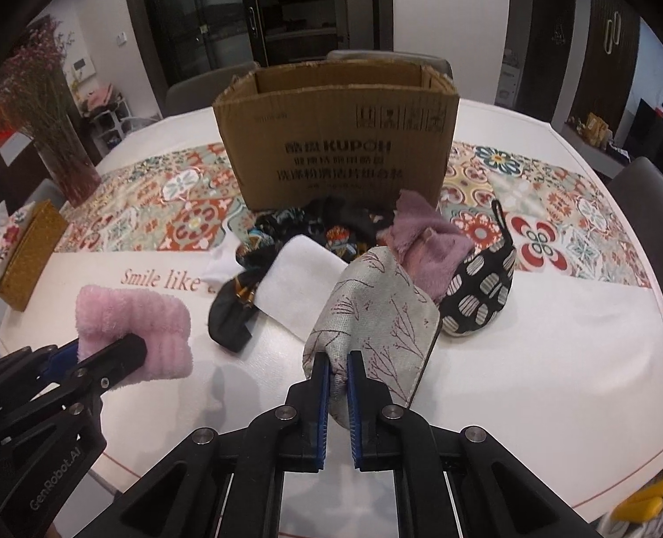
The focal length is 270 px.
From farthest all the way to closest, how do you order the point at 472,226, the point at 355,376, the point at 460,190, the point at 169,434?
1. the point at 460,190
2. the point at 472,226
3. the point at 169,434
4. the point at 355,376

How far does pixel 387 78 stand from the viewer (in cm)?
29.6

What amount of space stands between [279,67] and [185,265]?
0.29m

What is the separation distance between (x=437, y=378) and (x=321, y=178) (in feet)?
0.75

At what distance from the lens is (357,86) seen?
19.5cm

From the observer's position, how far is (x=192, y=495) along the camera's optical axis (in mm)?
40

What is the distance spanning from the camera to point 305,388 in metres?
0.09

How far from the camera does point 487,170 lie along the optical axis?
36.8 centimetres

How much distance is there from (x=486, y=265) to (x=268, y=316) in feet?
0.64

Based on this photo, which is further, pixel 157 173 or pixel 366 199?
pixel 157 173

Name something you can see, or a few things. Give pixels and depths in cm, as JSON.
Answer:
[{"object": "grey pouch", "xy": [373, 311], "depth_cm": 13.4}, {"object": "box", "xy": [337, 148], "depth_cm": 25.1}]

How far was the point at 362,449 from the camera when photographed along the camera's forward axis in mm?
63

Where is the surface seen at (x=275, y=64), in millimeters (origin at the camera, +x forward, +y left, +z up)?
(2713, 723, 2660)

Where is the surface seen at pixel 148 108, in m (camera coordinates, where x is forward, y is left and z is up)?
(1.401, 1.344, 1.216)

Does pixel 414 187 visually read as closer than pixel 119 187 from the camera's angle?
Yes

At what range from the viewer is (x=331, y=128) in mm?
232

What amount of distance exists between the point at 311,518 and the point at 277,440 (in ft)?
0.52

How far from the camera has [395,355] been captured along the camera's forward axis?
13.9 cm
